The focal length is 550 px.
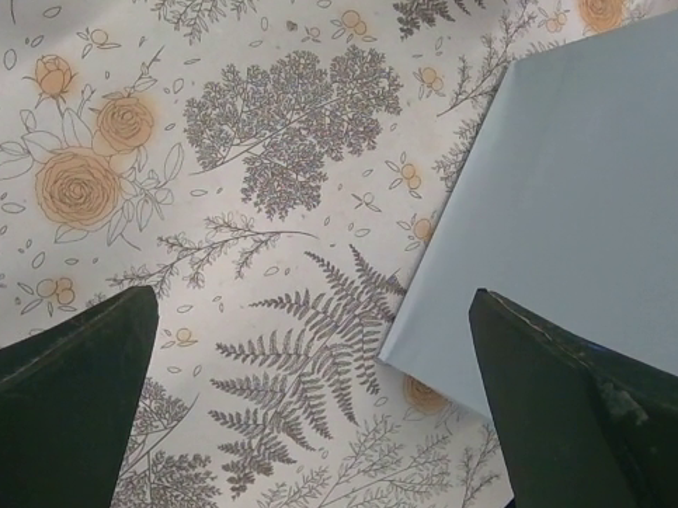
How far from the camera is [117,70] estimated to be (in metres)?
0.271

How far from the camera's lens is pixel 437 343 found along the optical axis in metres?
0.311

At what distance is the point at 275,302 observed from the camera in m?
0.313

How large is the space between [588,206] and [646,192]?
0.087 feet

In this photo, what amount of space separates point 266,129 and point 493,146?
13.9 centimetres

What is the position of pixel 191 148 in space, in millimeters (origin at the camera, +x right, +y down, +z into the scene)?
(-78, -56, 288)

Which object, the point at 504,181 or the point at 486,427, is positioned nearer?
the point at 504,181

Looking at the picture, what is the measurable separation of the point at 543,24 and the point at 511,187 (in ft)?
0.457

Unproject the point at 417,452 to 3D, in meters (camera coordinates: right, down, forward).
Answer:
(0.050, 0.127, 0.358)

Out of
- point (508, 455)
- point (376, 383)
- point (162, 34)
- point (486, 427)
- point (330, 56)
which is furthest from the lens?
point (486, 427)

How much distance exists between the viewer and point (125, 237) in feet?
0.916

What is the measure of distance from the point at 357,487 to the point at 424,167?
20.2 centimetres

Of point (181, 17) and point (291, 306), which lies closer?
point (181, 17)

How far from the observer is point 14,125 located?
255 millimetres

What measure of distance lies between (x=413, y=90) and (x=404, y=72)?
12 mm

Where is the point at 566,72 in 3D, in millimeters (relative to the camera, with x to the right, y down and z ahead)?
(129, -103, 311)

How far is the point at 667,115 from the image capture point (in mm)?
243

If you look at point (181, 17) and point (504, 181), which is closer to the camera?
point (181, 17)

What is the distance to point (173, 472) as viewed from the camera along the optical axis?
0.299m

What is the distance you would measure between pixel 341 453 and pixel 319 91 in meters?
0.216

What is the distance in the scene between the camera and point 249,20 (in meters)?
0.294

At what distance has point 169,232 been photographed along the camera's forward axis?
0.287m

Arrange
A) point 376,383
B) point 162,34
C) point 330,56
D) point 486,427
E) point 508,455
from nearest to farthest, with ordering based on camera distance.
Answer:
point 508,455 → point 162,34 → point 330,56 → point 376,383 → point 486,427
